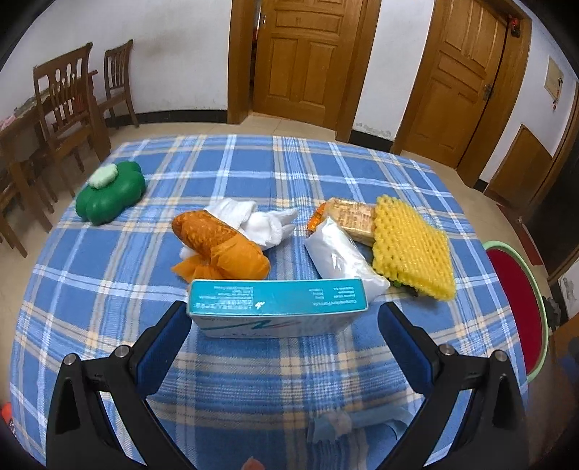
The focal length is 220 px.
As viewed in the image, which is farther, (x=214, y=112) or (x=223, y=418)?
(x=214, y=112)

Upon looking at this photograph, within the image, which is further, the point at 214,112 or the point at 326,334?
the point at 214,112

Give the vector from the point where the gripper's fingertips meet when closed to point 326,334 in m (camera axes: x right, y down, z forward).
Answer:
(0.027, 0.031, 0.010)

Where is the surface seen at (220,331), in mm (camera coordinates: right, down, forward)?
(-37, 52, 114)

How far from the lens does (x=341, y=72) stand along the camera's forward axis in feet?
4.342

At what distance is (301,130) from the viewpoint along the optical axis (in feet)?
5.392

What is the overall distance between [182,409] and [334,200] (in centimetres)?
21.2

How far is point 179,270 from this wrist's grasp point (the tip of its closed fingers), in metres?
0.078

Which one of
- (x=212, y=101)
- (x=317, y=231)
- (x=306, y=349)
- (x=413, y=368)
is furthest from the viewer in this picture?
(x=212, y=101)

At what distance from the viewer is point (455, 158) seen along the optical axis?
164.5 cm

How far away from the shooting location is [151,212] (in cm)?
19.5

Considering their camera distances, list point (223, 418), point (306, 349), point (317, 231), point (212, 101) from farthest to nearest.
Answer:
point (212, 101) > point (317, 231) > point (306, 349) > point (223, 418)

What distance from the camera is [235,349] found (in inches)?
5.05

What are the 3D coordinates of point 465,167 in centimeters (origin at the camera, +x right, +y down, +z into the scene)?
(175.5, -70.8, 156.8)

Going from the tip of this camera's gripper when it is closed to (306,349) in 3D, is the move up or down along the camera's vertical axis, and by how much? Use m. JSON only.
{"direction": "down", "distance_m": 0.038}

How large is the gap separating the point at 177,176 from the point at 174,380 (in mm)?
218

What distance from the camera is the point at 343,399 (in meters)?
0.112

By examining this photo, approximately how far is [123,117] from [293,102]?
1.719 meters

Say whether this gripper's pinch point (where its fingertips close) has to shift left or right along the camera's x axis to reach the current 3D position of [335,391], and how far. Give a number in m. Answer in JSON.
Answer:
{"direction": "right", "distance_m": 0.031}

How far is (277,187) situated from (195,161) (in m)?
0.119

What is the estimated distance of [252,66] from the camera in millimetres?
1485

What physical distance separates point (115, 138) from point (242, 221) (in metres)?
2.281

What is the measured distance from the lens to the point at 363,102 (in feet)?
4.319

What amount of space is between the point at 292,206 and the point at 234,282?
129 millimetres

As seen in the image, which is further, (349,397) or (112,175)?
(112,175)

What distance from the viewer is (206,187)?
22.5cm

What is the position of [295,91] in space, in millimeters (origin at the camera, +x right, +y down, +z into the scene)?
(76, -1246, 1573)
